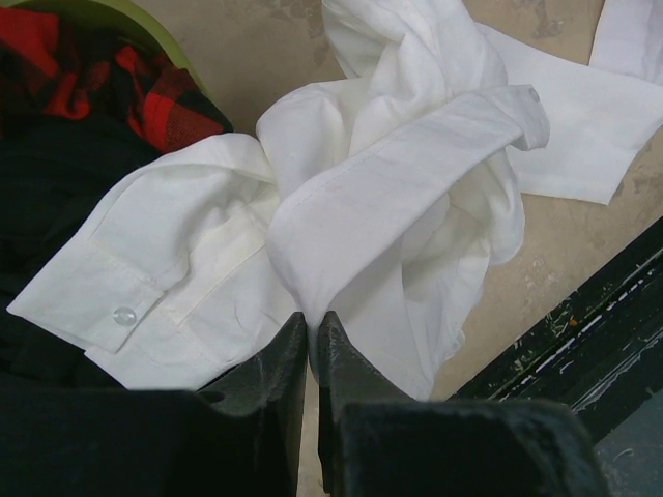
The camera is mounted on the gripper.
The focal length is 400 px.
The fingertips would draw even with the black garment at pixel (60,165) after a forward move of 10.6 centimetres.
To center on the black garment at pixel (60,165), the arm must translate left.
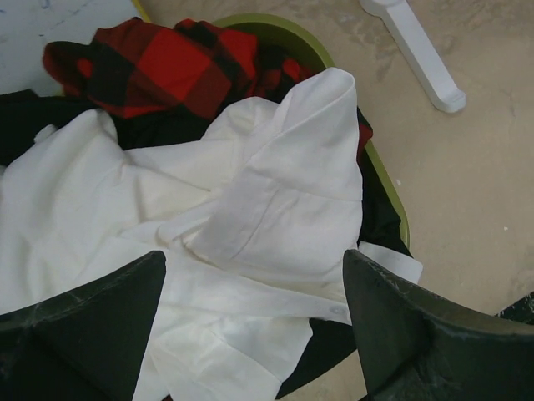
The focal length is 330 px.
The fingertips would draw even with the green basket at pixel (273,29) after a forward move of 20.9 centimetres.
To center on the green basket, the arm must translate right.
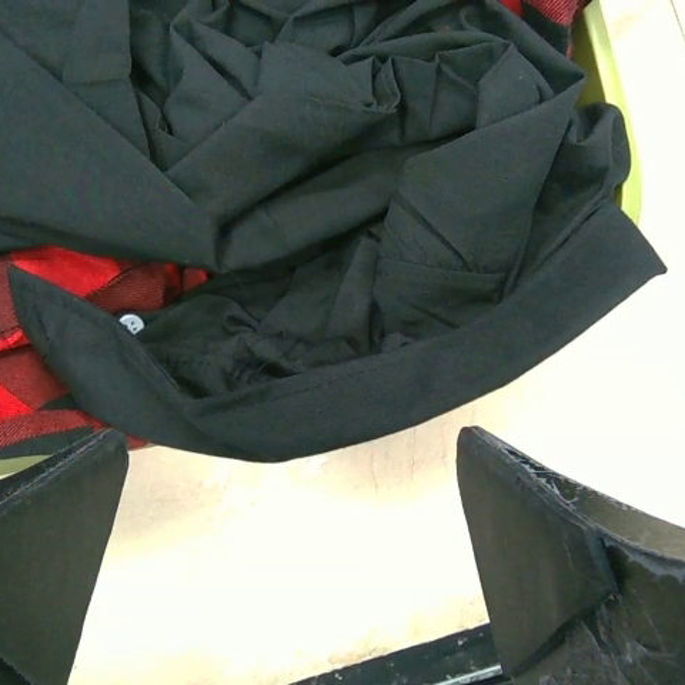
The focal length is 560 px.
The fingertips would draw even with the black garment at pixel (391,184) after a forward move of 12.0 centimetres.
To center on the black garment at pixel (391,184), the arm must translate right.
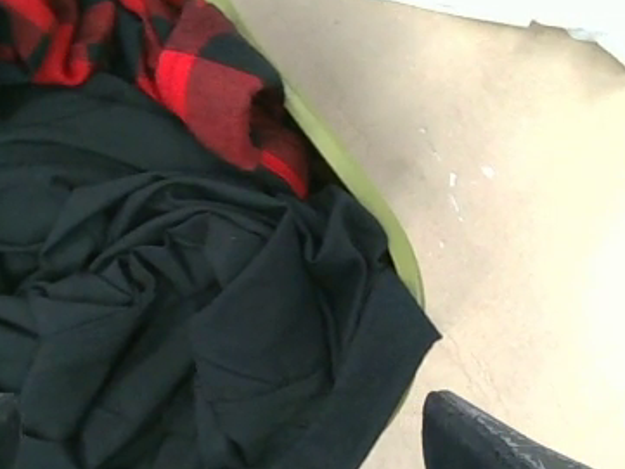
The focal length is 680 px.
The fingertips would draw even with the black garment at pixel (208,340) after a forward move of 8.8 centimetres.
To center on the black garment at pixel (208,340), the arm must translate left.
